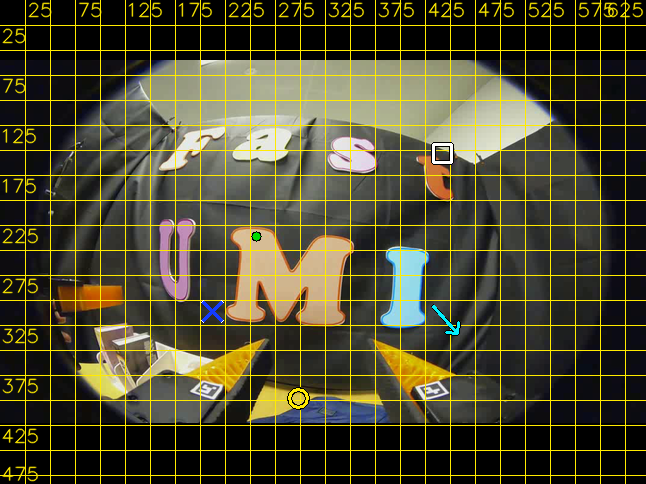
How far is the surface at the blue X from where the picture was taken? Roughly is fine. Around 20 in
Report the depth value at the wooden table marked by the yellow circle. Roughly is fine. Around 17 in
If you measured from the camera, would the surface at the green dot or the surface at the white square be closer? The surface at the green dot
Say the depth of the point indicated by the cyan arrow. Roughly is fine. Around 21 in
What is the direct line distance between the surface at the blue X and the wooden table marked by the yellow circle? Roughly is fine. Around 18 in
